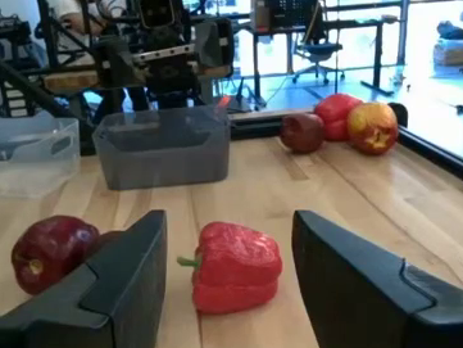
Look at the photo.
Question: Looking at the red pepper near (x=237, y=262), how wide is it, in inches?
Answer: 3.0

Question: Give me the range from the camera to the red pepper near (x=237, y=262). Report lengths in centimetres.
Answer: 33.1

